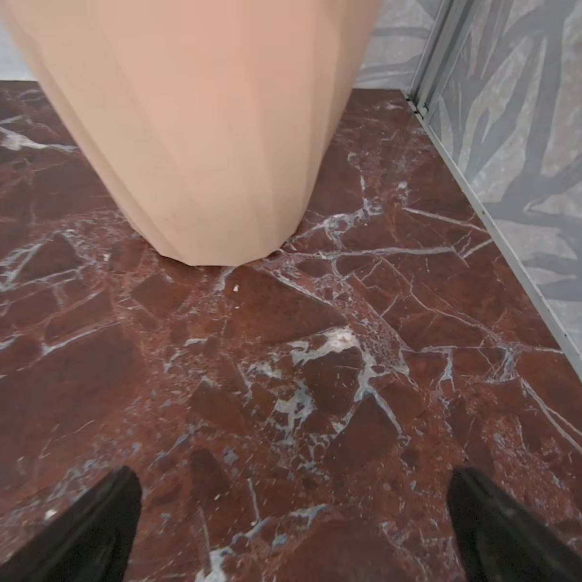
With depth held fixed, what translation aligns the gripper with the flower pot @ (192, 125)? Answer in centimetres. Left by 4.7 centimeters and up by 8.5 centimeters
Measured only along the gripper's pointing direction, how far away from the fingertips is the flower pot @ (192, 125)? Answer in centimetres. 9.8 centimeters
